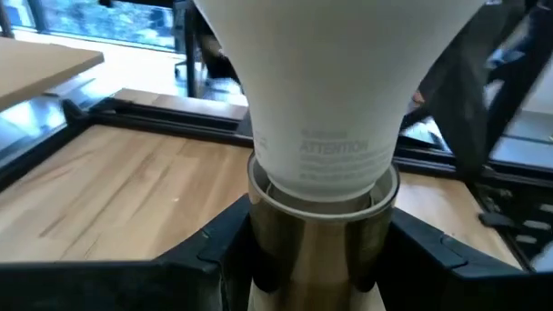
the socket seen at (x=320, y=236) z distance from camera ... 2.7 inches
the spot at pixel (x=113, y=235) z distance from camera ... 14.8 inches
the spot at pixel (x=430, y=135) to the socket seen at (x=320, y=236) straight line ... 27.1 inches
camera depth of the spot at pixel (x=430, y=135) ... 26.2 inches
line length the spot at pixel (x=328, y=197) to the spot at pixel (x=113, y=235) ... 15.4 inches
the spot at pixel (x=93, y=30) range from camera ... 127.5 inches
